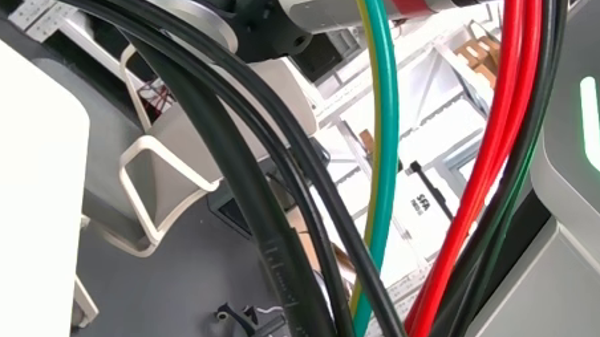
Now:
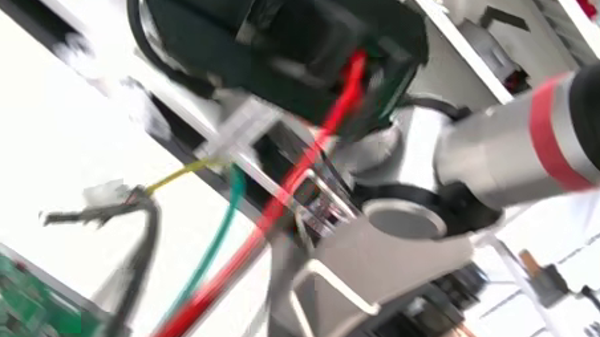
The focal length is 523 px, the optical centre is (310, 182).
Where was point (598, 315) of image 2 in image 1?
[423, 188]
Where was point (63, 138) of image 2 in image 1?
out of view
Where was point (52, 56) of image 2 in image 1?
out of view
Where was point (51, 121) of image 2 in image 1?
out of view
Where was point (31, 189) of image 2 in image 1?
out of view
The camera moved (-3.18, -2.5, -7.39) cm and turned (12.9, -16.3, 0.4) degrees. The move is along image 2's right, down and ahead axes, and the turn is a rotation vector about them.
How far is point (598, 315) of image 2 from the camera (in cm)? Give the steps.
In image 1: (423, 188)
Lens distortion: small
Corrected for the turn = (423, 188) rotated by (-12.9, 16.3, -0.4) degrees = (601, 315)
Parallax in x = 601 − 598 = 3 px, too small to triangulate
Depth ≈ 251.6 cm
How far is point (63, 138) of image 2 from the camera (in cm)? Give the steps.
In image 1: out of view, so can't triangulate
Depth ≈ 73.6 cm
